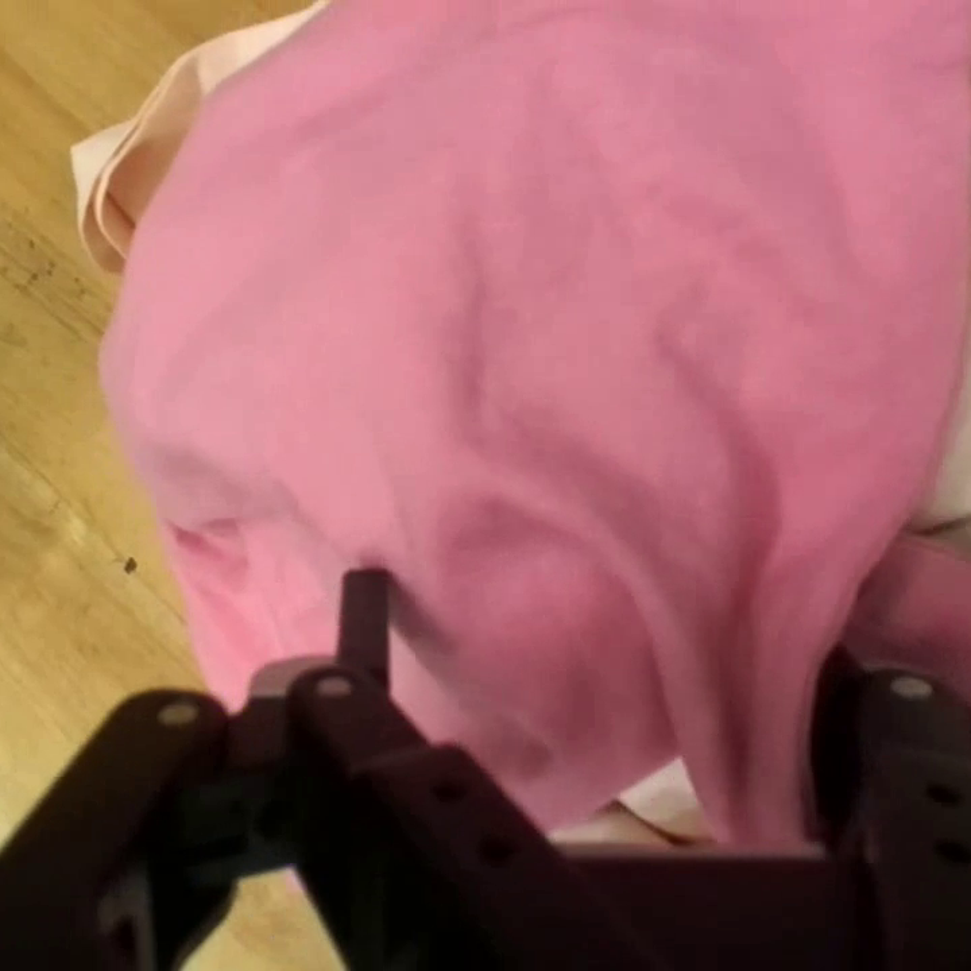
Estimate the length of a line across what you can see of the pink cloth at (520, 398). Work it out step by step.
True span ≈ 15.0 cm
Opposite edges: (103, 372), (944, 426)
Span in pixels = √((944 - 103)² + (426 - 372)²) = 843 px
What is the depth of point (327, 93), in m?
0.173
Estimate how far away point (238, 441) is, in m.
0.176
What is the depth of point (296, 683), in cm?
12.4
